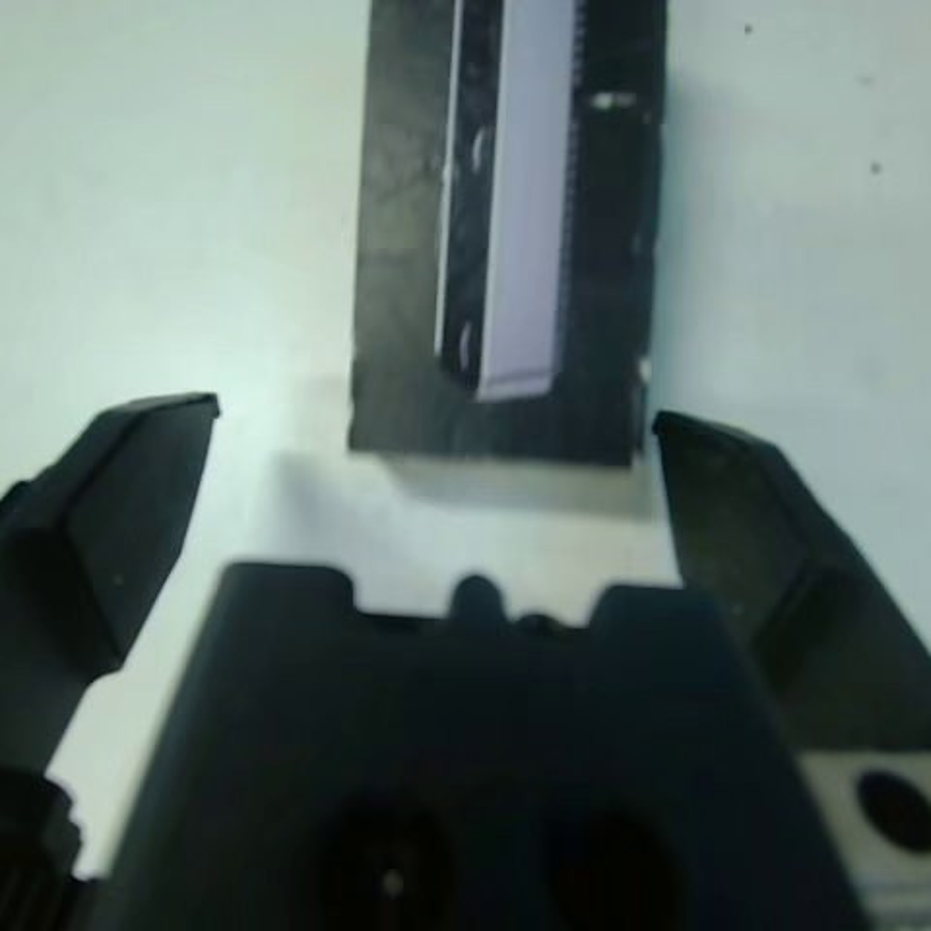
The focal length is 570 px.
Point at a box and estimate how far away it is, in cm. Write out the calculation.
Pixel: (514, 111)
Endpoints: (359, 217), (653, 233)
Size in pixels = √((653 - 359)² + (233 - 217)²) = 294 px
Real size ≈ 6.3 cm
Distance = focal length · real size / size in pixels = 570 · 6.3 / 294 = 12.2 cm
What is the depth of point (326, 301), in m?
0.153
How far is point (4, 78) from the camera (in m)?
0.185
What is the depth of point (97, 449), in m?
0.084
